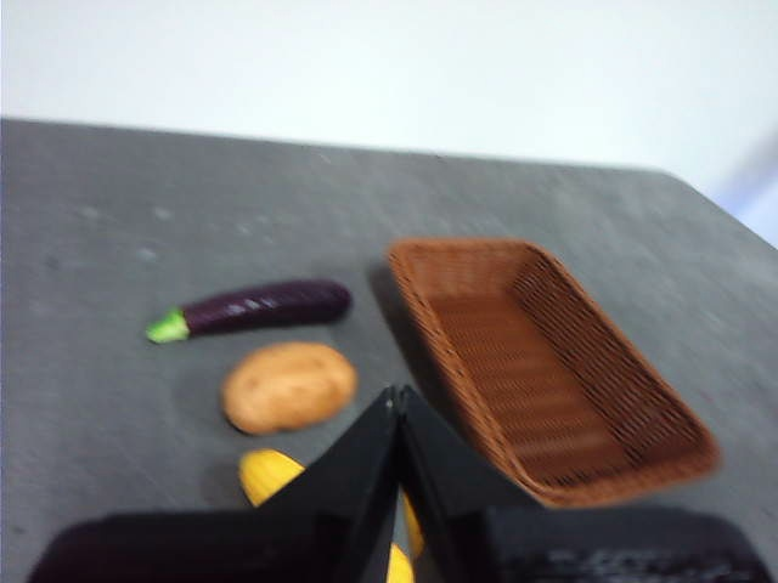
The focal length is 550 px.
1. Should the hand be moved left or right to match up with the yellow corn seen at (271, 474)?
Going by the photo, left.
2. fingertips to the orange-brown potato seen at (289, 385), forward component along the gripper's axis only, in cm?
About 21.5 centimeters, forward only.
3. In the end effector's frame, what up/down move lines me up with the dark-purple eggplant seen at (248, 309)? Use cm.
In gripper coordinates, the vertical correction needed to align with the dark-purple eggplant seen at (248, 309) is 10.0 centimeters down.
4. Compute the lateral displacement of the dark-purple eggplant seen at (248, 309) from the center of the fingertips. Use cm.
12.3 centimeters left to line up with the dark-purple eggplant seen at (248, 309).
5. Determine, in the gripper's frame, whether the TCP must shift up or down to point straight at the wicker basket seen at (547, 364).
For pointing at the wicker basket seen at (547, 364), the required vertical shift in the tool frame is down.
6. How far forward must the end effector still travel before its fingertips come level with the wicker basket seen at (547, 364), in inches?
14.3 inches along the approach axis.
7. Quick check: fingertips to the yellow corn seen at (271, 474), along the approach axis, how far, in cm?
Still 16.4 centimeters.
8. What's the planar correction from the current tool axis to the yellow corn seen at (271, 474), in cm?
The alignment correction needed for the yellow corn seen at (271, 474) in gripper coordinates is 7.7 centimeters left and 15.2 centimeters down.
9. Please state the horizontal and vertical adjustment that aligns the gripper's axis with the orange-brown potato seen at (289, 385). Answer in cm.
The in-plane displacement from the gripper axis to the orange-brown potato seen at (289, 385) amounts to 7.4 centimeters left and 11.9 centimeters down.
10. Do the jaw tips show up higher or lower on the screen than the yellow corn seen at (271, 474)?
In the photo, the jaw tips appear higher than the yellow corn seen at (271, 474).
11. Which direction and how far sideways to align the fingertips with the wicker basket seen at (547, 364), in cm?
About 14.5 centimeters right, I think.
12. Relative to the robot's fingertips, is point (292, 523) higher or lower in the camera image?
Point (292, 523) is lower in the camera image.
